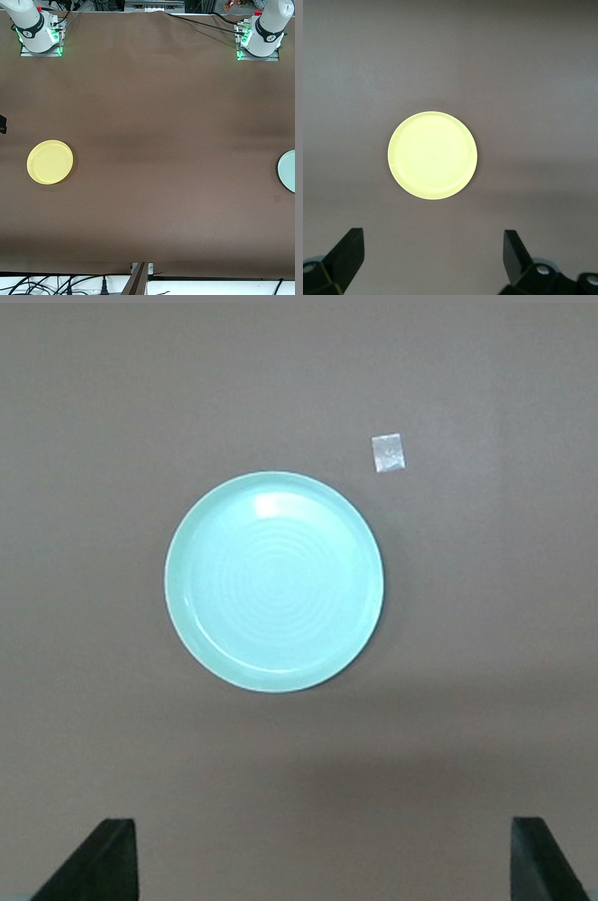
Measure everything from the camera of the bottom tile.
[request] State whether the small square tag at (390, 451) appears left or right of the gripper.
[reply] Going by the photo, right.
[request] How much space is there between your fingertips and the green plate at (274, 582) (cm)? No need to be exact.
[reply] Distance is 39cm.
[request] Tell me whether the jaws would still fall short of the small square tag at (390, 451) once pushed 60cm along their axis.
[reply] No
